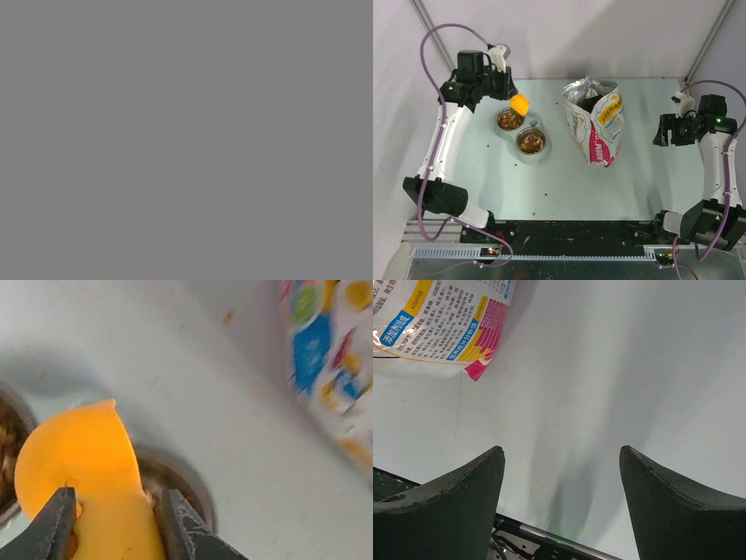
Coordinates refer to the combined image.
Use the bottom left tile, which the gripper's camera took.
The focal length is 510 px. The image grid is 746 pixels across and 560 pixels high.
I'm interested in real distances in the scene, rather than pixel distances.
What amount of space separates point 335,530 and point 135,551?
16.37 inches

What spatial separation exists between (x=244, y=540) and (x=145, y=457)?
0.13m

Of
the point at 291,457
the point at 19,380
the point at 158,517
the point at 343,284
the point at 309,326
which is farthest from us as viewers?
the point at 291,457

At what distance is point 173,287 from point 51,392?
0.16m

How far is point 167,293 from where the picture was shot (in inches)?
19.59

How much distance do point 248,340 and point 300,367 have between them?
0.296 ft

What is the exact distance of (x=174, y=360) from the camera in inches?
19.23

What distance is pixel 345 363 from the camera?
348mm

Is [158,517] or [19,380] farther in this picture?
[19,380]

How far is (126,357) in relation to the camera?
0.48 meters

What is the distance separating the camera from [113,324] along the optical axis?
48.0 cm

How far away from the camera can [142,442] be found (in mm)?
468

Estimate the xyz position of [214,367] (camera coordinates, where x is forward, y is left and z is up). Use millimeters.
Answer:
(497, -26, 50)

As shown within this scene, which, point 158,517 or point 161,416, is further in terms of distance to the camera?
point 161,416

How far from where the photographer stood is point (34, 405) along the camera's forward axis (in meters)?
0.45

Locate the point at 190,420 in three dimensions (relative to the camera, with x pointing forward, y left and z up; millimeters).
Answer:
(483, -2, 0)

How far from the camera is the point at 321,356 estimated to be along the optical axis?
0.39 m

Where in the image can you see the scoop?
[99,508]
